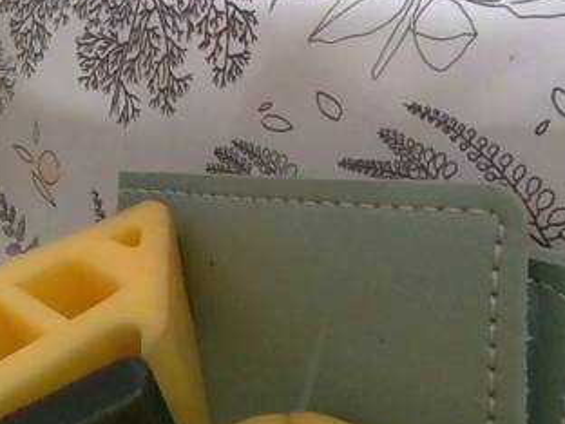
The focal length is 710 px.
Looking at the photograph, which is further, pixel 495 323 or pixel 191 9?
pixel 191 9

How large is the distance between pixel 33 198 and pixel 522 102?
0.108 m

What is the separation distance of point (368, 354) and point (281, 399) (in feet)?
0.051

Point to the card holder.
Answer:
[348, 290]

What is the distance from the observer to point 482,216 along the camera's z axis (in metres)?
0.084

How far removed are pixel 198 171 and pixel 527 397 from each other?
6.5 cm

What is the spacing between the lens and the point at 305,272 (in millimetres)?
97

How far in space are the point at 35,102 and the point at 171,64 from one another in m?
0.042

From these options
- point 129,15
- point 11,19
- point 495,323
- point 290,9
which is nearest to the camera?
point 495,323

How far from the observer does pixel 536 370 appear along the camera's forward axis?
8.9 centimetres

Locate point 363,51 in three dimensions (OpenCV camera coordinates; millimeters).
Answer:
(12, -23, 102)

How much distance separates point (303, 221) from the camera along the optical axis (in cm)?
9.7

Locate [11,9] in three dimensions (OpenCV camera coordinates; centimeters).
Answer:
(-6.0, -4.5, 15.3)

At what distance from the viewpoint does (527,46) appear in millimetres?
88

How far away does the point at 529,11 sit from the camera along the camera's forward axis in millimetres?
87

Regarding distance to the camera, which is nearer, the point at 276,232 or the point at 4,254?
the point at 276,232

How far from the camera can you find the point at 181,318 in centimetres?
9.6

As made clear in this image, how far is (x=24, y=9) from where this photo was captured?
15.0 cm
